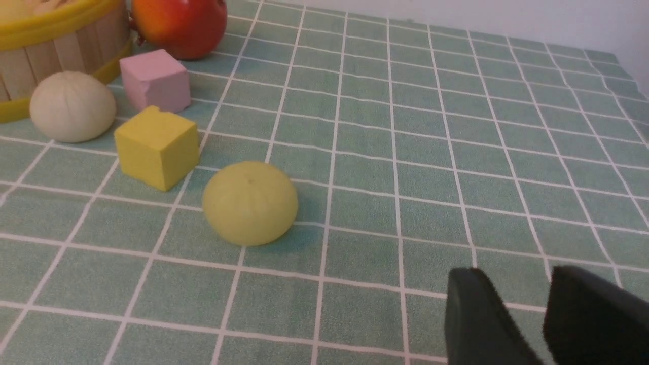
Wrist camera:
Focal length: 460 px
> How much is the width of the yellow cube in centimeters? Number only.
5.4
